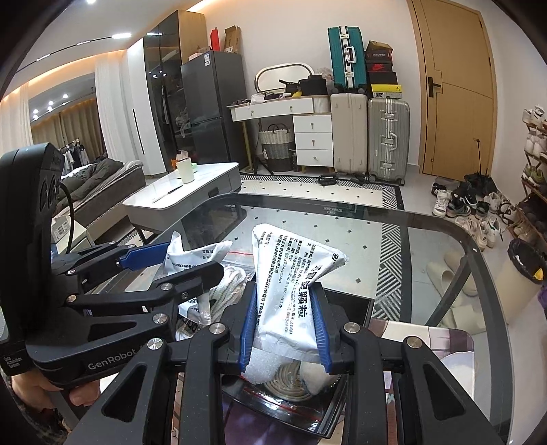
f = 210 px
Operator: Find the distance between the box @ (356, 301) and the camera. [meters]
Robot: Approximately 0.167 m.
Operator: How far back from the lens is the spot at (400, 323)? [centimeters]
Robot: Its depth is about 20.9 cm.
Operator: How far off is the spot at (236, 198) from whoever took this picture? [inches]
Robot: Roughly 22.5 in.
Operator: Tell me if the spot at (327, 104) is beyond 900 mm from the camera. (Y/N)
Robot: Y.
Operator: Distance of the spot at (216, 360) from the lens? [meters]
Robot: It's about 0.062 m away.
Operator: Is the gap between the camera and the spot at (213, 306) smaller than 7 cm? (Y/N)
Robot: N.
